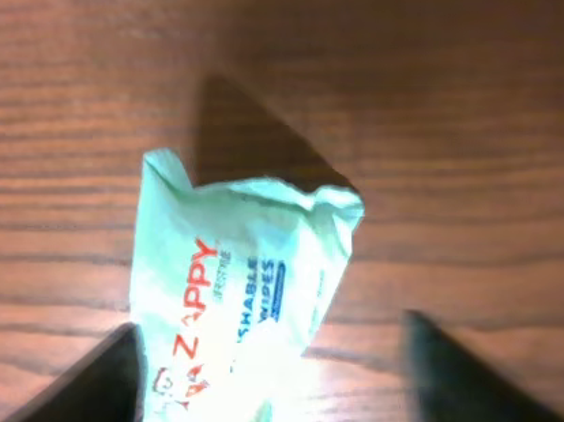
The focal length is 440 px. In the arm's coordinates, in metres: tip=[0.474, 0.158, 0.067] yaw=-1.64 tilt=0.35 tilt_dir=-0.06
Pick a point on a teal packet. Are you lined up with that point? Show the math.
Teal packet: at (235, 305)
Spot straight below the gripper: (263, 293)
Offset right in the picture ≈ -0.009 m
Offset up in the picture ≈ -0.003 m
Picture right, in the arm's axes = (cos(yaw), sin(yaw)) = (cos(-1.64), sin(-1.64)) = (-0.069, -0.998)
Picture up, in the arm's axes = (-sin(yaw), cos(yaw)) = (0.998, -0.069)
Move = offset right · picture right + offset up · picture up = -0.009 · (-0.069, -0.998) + (-0.003) · (0.998, -0.069) = (-0.002, 0.009) m
Goal = tip + move = (0.474, 0.158) + (-0.002, 0.009) = (0.472, 0.167) m
Distance to move = √((-0.002)² + 0.009²) = 0.009 m
Lined up (within 0.02 m)? 0.009 < 0.02, so yes
